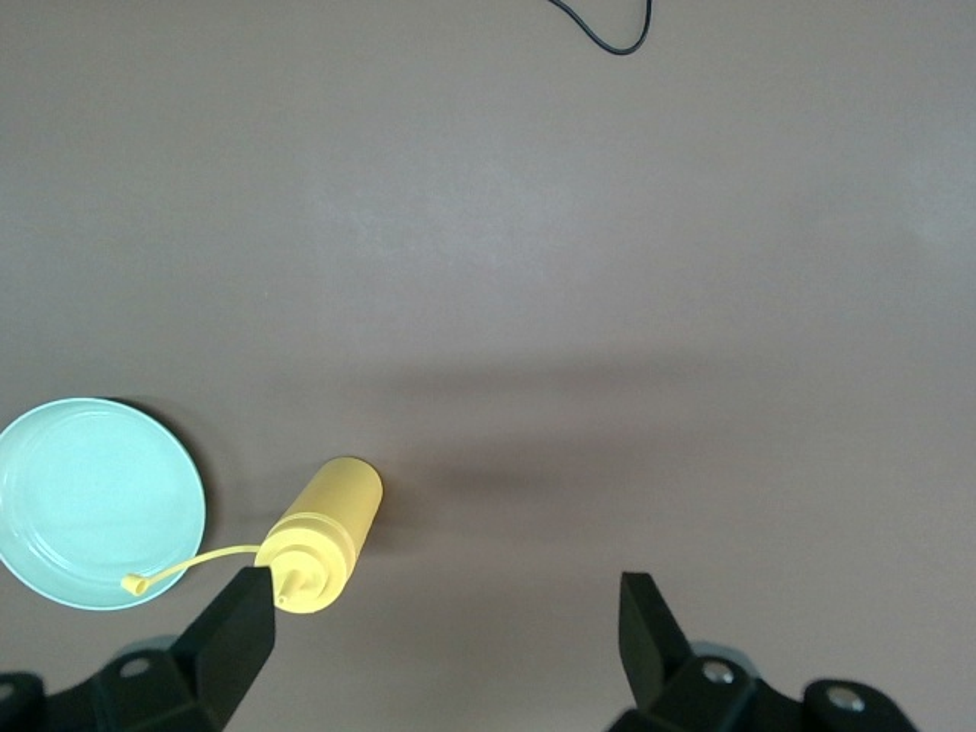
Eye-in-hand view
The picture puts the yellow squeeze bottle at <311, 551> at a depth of 0.389 meters.
